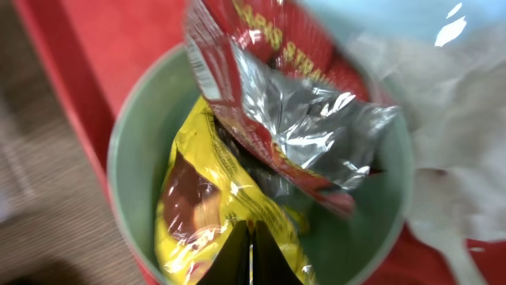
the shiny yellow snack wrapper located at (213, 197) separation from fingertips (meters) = 0.020
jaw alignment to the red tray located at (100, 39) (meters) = left 0.085 / up 0.062
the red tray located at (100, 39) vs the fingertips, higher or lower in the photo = higher
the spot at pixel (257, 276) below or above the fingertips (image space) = below
